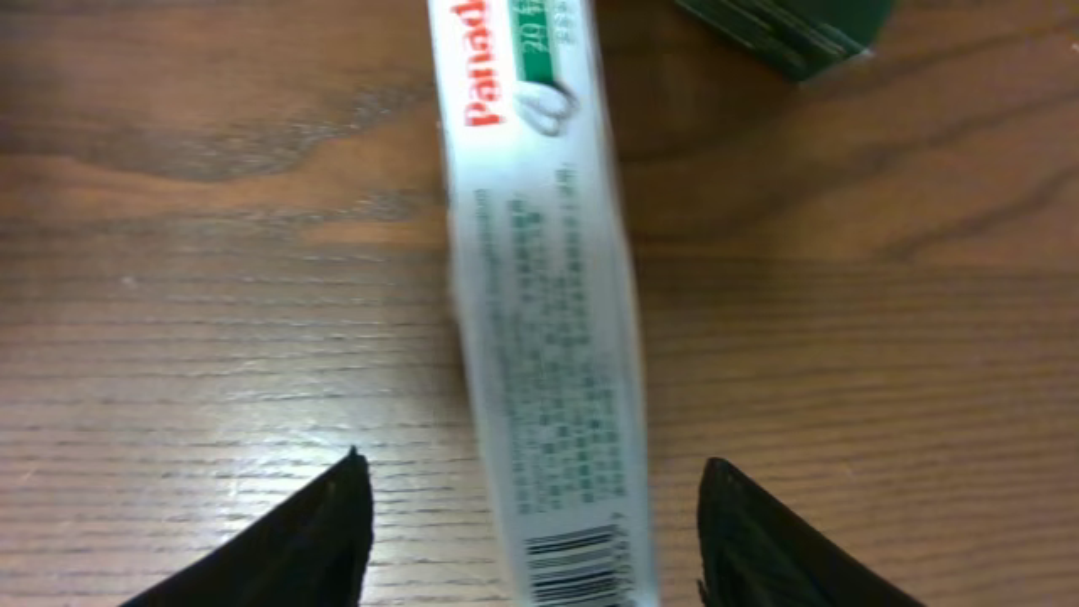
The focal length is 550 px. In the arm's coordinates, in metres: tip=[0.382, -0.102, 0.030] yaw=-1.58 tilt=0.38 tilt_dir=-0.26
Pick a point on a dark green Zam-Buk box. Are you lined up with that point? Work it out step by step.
Dark green Zam-Buk box: at (803, 34)
Spot straight below the gripper: (533, 502)
Error right in the image ≈ 0.059 m
Error up in the image ≈ 0.090 m
Image right, in the arm's axes = (cos(yaw), sin(yaw)) = (cos(-1.58), sin(-1.58)) = (-0.009, -1.000)
Image up, in the arm's axes = (-sin(yaw), cos(yaw)) = (1.000, -0.009)
Move = error right · image right + error up · image up = 0.059 · (-0.009, -1.000) + 0.090 · (1.000, -0.009) = (0.089, -0.060) m
Target = tip + move = (0.382, -0.102) + (0.089, -0.060) = (0.471, -0.162) m
Distance to move = √(0.089² + (-0.060)²) = 0.107 m
Lined up (within 0.02 m)? 0.107 ≥ 0.02, so no
